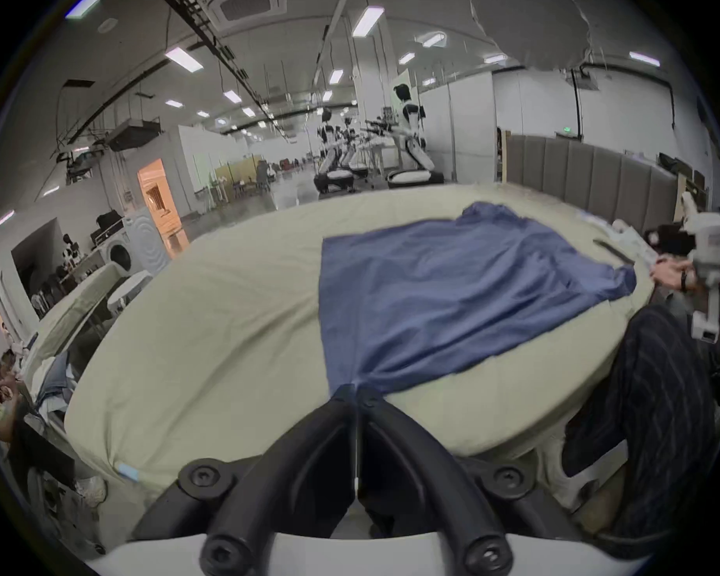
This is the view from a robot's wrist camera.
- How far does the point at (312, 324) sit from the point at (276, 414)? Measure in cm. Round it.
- about 14 cm
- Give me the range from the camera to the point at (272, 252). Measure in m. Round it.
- about 0.58 m
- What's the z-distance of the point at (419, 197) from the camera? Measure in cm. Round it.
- about 91 cm
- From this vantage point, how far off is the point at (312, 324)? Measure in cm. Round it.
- about 31 cm
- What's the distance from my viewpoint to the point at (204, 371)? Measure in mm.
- about 254 mm
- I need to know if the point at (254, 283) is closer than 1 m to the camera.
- yep
